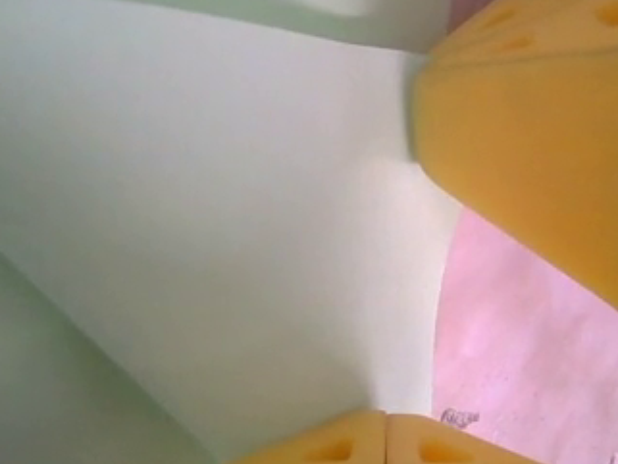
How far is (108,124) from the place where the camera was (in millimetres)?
74

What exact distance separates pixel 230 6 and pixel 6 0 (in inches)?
1.02

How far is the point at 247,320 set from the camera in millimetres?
90

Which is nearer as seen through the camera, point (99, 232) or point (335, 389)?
point (99, 232)

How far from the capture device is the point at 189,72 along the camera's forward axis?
7.9 centimetres

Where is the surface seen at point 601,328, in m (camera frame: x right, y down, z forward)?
(0.067, 0.022, 0.170)

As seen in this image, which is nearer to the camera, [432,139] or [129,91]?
[129,91]

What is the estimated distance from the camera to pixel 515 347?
145 mm

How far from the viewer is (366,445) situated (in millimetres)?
82

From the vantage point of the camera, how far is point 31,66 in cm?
6.8

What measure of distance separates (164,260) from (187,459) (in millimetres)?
28

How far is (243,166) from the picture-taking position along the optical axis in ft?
0.280

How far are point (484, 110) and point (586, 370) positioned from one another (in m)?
0.103

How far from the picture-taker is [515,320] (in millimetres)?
143

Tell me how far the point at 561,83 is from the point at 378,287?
0.042 metres

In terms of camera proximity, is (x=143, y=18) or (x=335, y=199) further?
(x=335, y=199)

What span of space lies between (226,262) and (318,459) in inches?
0.92

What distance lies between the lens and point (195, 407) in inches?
3.57

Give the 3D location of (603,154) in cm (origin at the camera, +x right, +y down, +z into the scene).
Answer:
(2.9, -0.8, 7.2)

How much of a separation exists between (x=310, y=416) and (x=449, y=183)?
35 mm

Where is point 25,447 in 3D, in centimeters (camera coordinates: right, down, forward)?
(-2.8, 2.2, 8.1)
